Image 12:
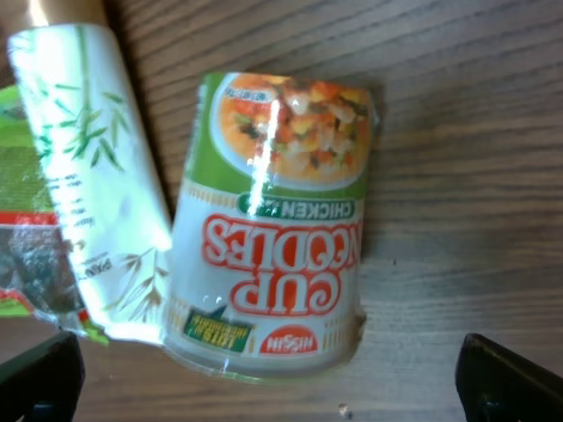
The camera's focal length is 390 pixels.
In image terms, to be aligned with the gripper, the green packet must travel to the right.
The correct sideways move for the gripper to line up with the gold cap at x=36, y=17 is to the left.
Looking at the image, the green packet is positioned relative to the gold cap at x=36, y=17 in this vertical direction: down.
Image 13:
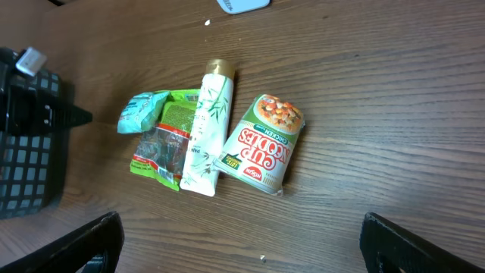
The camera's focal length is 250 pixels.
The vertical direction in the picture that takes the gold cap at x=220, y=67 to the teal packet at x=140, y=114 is down.
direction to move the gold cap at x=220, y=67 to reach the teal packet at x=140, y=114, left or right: left
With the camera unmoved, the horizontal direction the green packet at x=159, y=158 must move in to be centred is right.
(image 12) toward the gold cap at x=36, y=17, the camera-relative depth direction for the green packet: closer
